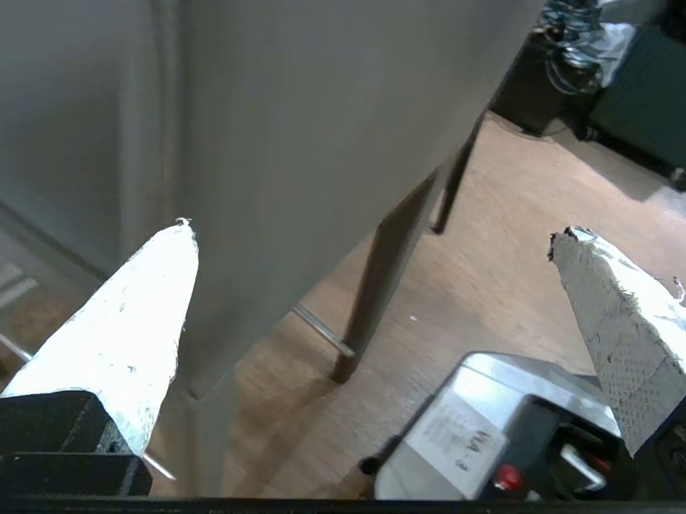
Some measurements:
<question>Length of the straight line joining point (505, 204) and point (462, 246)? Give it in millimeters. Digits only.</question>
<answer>239</answer>
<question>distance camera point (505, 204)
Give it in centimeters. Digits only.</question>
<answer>132.6</answer>
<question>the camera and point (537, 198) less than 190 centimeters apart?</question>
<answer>yep</answer>
